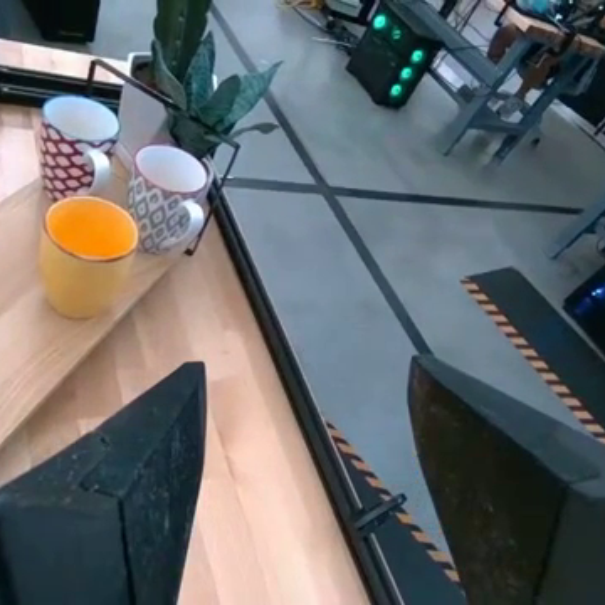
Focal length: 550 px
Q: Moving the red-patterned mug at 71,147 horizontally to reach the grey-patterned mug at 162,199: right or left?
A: right
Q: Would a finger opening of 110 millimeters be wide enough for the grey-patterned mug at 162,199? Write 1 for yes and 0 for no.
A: 1
